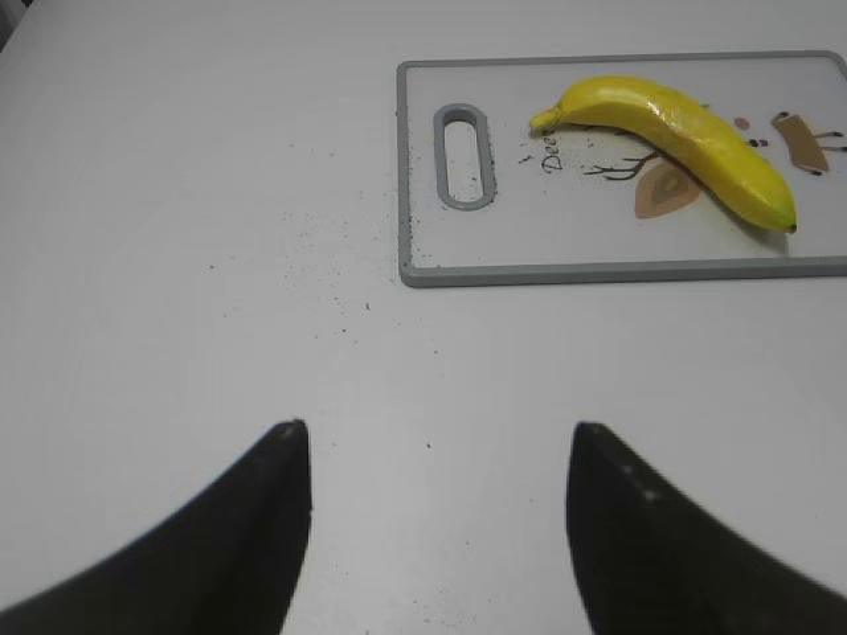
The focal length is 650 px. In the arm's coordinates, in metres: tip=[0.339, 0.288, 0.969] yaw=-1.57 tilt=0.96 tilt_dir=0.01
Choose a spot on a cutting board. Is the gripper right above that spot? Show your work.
Cutting board: at (424, 273)
Spot straight below the gripper: below the picture
Error right in the picture ≈ -0.008 m
Error up in the picture ≈ 0.202 m
Picture right, in the arm's axes = (cos(yaw), sin(yaw)) = (cos(-1.57), sin(-1.57)) = (0.001, -1.000)
Picture up, in the arm's axes = (-sin(yaw), cos(yaw)) = (1.000, 0.001)
Move = error right · picture right + error up · picture up = -0.008 · (0.001, -1.000) + 0.202 · (1.000, 0.001) = (0.202, 0.008) m
New position = tip + move = (0.339, 0.288) + (0.202, 0.008) = (0.541, 0.296) m
Length of the move = √(0.202² + 0.008²) = 0.202 m
Lined up (within 0.02 m)? 0.202 ≥ 0.02, so no
